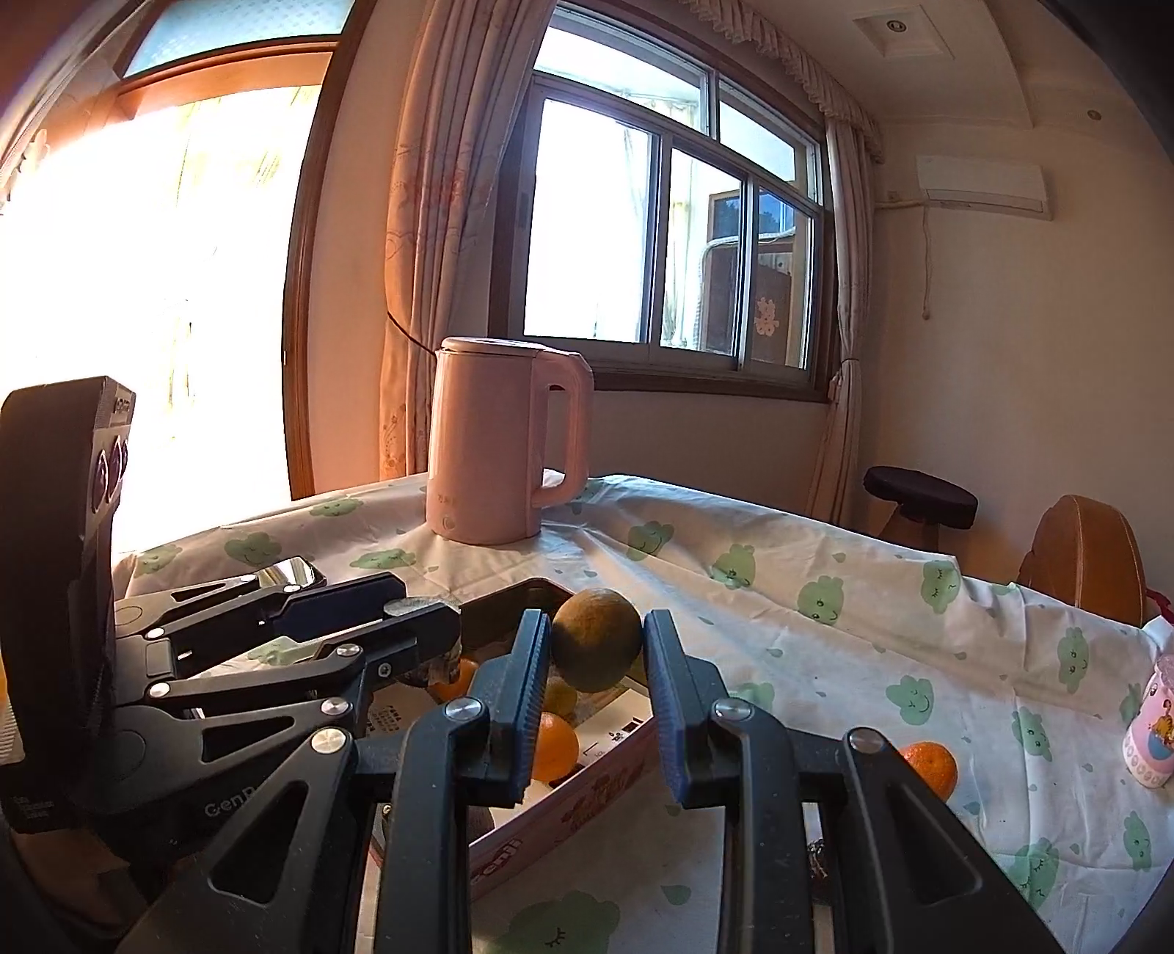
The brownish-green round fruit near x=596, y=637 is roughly 24 mm across.
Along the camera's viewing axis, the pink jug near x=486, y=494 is 466 mm out.
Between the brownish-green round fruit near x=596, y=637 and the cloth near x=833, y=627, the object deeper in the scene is the cloth.
